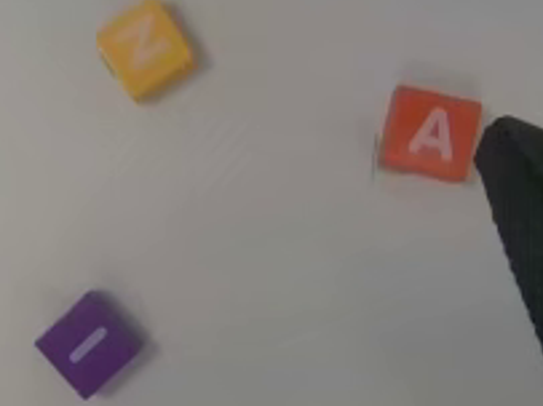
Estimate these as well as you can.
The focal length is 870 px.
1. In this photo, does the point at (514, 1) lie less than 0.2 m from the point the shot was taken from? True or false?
false
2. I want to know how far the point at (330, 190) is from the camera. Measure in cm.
around 34.4 cm
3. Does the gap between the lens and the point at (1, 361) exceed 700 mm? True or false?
false
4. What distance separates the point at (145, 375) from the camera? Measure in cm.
around 33.9 cm
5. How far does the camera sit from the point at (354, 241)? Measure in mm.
around 343 mm
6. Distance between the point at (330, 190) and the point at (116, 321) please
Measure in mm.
around 96 mm
